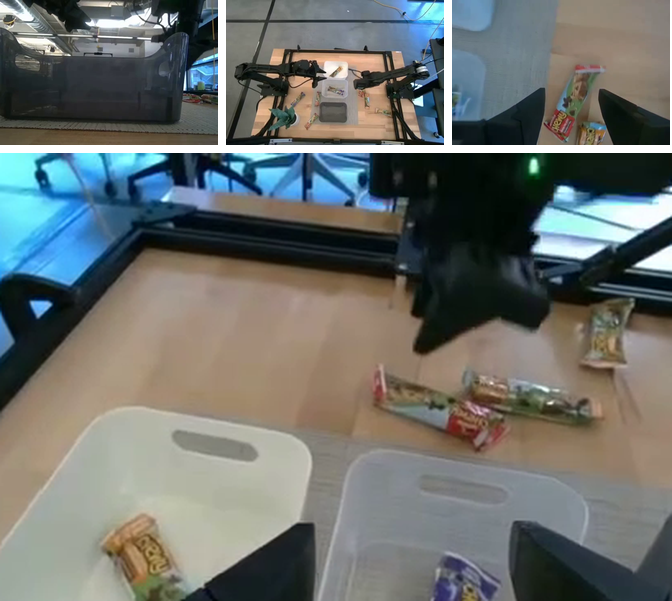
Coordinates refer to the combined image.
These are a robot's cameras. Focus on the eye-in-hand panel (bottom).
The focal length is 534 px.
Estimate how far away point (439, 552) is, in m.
0.370
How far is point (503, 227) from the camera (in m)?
0.308
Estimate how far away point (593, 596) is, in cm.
7.2
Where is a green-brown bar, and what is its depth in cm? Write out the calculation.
Location: (140, 561)
Endpoints: (125, 577), (167, 552)
Size in pixels = √((167 − 125)² + (577 − 552)²) = 49 px
Actual size ≈ 2.8 cm
Distance = focal length × actual size ÷ size in pixels = 534 × 2.8 ÷ 49 = 30.5 cm
